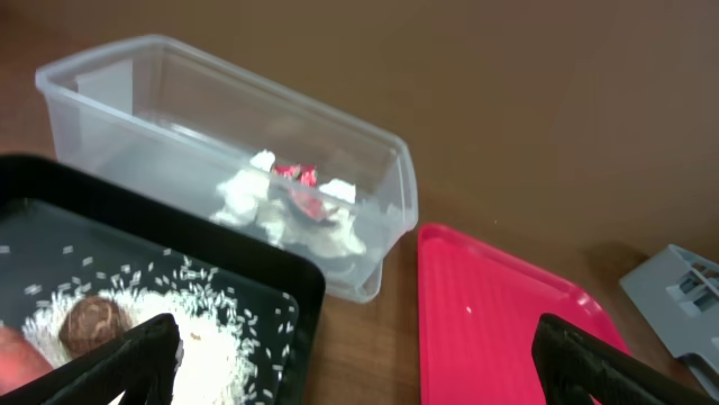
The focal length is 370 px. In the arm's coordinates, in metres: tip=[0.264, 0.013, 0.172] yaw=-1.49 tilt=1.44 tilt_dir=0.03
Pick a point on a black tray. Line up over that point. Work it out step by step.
Black tray: pixel (63, 209)
Where the gripper would land: below the picture
Offset right in the picture ≈ -0.192 m
Offset up in the picture ≈ 0.188 m
Picture right, in the arm's axes = (cos(yaw), sin(yaw)) = (cos(-1.49), sin(-1.49)) = (0.081, -0.997)
Picture up, in the arm's axes = (-sin(yaw), cos(yaw)) = (0.997, 0.081)
Move = offset right × picture right + offset up × picture up = -0.192 × (0.081, -0.997) + 0.188 × (0.997, 0.081) = (0.172, 0.207) m
New position = tip + move = (0.264, 0.013) + (0.172, 0.207) = (0.436, 0.220) m
Length of the move = √(0.172² + 0.207²) = 0.269 m
Lined up already (within 0.02 m)? 0.269 ≥ 0.02, so no
